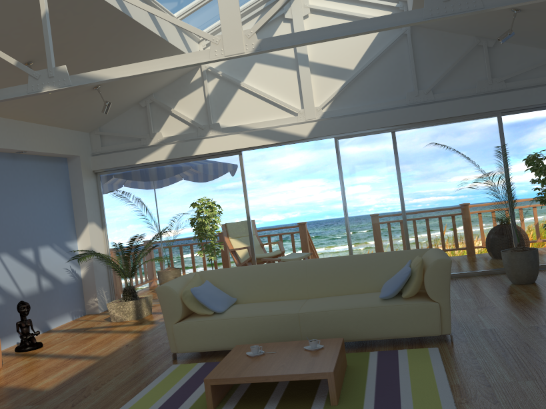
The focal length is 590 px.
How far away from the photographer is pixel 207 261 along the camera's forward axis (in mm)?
8224

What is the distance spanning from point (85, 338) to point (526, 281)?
484 cm

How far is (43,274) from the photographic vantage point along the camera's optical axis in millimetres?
7249

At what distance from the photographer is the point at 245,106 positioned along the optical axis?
8.03 metres

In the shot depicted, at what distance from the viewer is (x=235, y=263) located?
8.15 m

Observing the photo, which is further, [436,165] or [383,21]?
[436,165]

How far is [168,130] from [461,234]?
4.16m

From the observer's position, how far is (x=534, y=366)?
381 centimetres

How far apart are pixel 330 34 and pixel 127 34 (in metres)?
3.09

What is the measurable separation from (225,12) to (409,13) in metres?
1.20

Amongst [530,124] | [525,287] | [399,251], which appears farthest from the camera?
[530,124]

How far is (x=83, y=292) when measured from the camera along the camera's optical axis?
8.14 m

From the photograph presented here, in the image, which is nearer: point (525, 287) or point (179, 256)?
point (525, 287)

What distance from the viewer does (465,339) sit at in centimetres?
463

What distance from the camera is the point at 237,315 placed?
4.89m

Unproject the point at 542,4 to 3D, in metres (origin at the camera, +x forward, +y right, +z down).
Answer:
(5.82, 2.61, -1.94)

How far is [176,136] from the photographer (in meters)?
8.18

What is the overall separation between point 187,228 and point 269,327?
3.73 meters

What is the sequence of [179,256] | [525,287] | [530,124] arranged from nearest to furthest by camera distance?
[525,287] < [530,124] < [179,256]

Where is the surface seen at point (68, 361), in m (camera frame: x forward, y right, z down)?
(5.46, -1.91, 1.46)

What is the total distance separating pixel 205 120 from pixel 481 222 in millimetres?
3851

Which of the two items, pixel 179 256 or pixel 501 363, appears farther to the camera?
pixel 179 256

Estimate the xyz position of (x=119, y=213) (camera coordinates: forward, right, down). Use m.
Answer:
(8.46, -2.21, 0.13)
